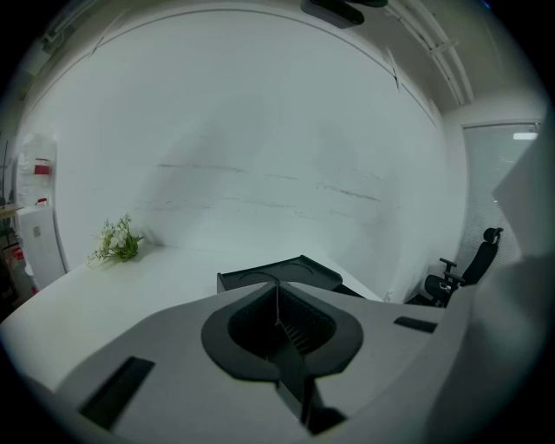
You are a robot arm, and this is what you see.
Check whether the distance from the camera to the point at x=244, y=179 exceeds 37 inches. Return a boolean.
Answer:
false
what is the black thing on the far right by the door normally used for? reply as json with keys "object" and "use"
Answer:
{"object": "office chair", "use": "sitting at a desk"}
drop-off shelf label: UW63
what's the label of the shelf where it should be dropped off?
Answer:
UW63
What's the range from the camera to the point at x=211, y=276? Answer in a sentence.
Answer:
Its depth is about 12.7 inches.
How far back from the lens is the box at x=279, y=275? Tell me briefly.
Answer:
Somewhere near 9.9 inches.
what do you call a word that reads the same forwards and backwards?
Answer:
a palindrome
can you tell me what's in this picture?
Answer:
a wide fisheye view over a gripper shows a white table with a small bunch of white flowers and a black tray-like item in front of a scuffed white wall, with a black office chair off to the right.
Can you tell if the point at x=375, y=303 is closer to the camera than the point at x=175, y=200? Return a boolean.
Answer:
true
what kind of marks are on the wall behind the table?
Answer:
dark horizontal scuff streaks
